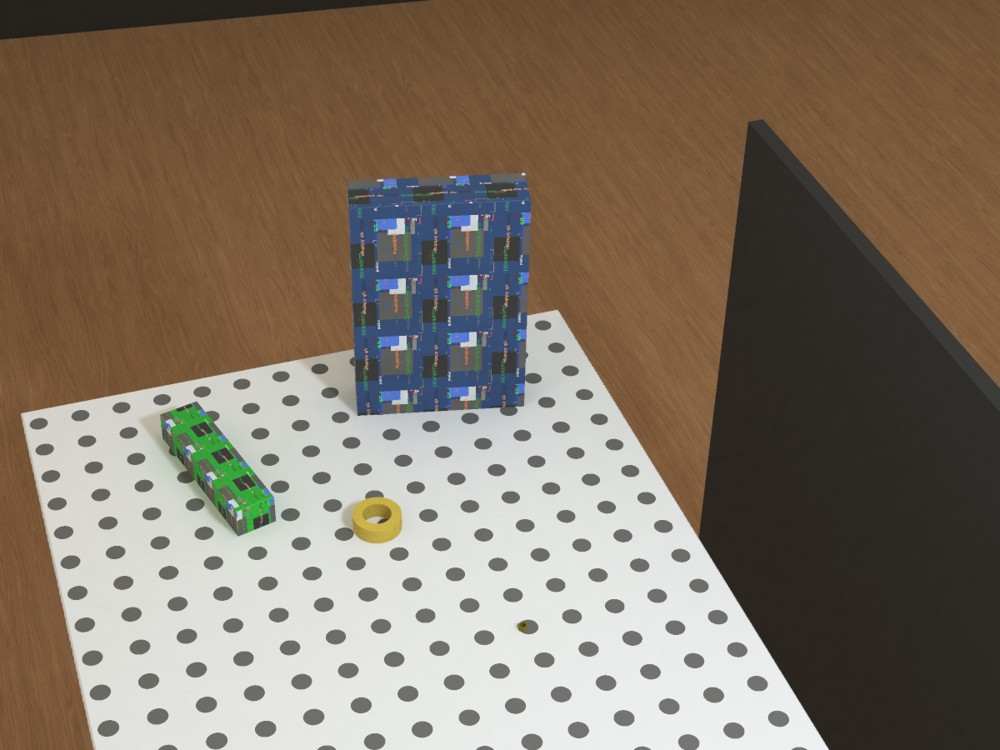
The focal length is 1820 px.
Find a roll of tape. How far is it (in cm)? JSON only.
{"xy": [379, 529], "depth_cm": 196.4}
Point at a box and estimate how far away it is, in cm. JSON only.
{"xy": [218, 468], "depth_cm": 200.9}
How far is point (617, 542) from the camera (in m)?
1.98
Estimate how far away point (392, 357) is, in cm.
209.3
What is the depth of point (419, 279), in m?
2.03
